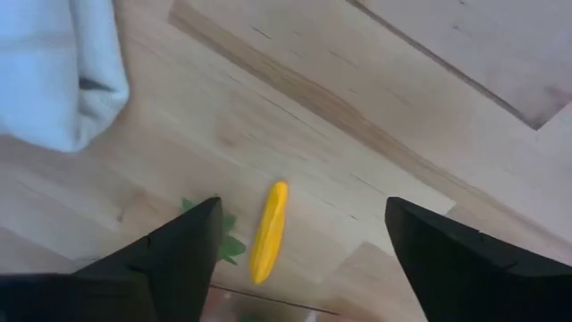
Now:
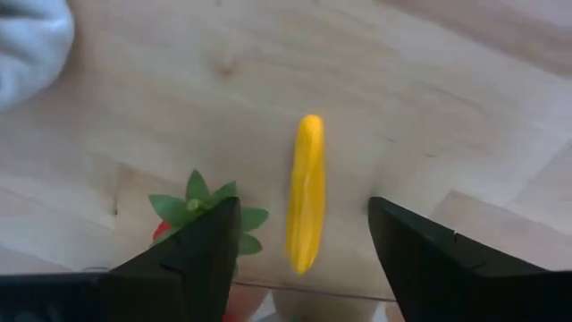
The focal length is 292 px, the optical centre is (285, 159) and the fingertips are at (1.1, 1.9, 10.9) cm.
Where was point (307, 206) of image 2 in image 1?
[269, 238]
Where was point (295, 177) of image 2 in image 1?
[264, 220]
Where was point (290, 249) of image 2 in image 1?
[252, 265]
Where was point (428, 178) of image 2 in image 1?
[351, 231]
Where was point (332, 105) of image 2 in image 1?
[295, 178]
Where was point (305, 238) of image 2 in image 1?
[264, 259]
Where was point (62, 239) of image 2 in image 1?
[67, 233]
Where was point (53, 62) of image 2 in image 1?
[109, 119]
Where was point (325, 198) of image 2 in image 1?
[282, 235]
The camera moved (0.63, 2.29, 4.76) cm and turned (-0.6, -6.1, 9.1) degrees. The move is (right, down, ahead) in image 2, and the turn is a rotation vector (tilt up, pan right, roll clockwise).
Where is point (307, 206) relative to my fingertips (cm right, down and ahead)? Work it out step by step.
Match in image 1: (269, 238)
Lens distortion: small
With the camera's turn undone = (269, 238) rotated by (0.6, 6.1, -9.1) degrees = (312, 234)
Parallax in y = 234 - 206 = 28 px
Pixels from centre = 234 - 159 = 75 px
Depth = (focal length * move down - pixels from centre * move ahead) / parallax = (292 * 2.29 - 75 * 4.76) / 28 = (668.68 - 357) / 28 = 311.68 / 28 = 11.1 cm
Right of the camera = (x - centre x) * depth / focal length = (307 - 285) * 11.1 / 292 = 0.8 cm
Down from the camera = (y - centre y) * depth / focal length = (206 - 159) * 11.1 / 292 = 1.8 cm
From the fingertips = (right, down, depth) - fingertips = (0.8, 1.8, 11.1) - (1.1, 1.9, 10.9) = (-0.3, -0.1, 0.2) cm
Between the fingers? yes
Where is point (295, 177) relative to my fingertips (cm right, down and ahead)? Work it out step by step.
Match in image 1: (264, 220)
Lens distortion: small
With the camera's turn undone = (264, 220) rotated by (0.6, 6.1, -9.1) degrees = (305, 217)
Parallax in y = 217 - 177 = 40 px
Pixels from centre = 217 - 159 = 58 px
Depth = (focal length * move down - pixels from centre * move ahead) / parallax = (292 * 2.29 - 58 * 4.76) / 40 = (668.68 - 276.08) / 40 = 392.6 / 40 = 9.8 cm
Right of the camera = (x - centre x) * depth / focal length = (295 - 285) * 9.8 / 292 = 0.3 cm
Down from the camera = (y - centre y) * depth / focal length = (177 - 159) * 9.8 / 292 = 0.6 cm
From the fingertips = (right, down, depth) - fingertips = (0.3, 0.6, 9.8) - (1.1, 1.9, 10.9) = (-0.8, -1.3, -1.1) cm
Between the fingers? maybe
